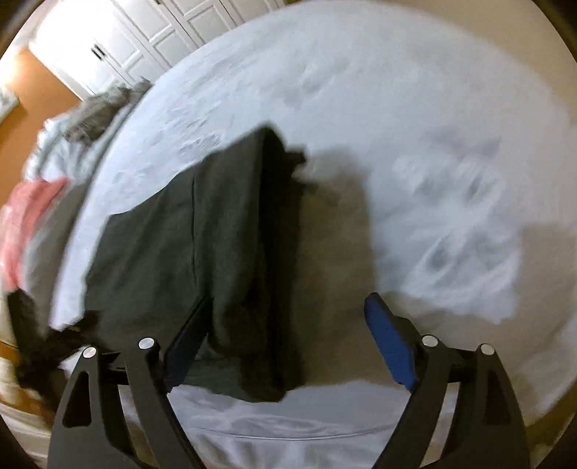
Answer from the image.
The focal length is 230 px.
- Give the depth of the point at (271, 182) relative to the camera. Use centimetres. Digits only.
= 15.9
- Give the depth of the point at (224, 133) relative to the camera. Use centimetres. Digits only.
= 25.9
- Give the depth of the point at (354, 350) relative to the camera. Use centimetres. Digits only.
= 11.2
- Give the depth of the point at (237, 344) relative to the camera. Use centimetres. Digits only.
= 10.2
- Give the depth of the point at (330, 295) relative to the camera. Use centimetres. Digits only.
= 12.9
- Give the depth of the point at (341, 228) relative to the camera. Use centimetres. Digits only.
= 14.3
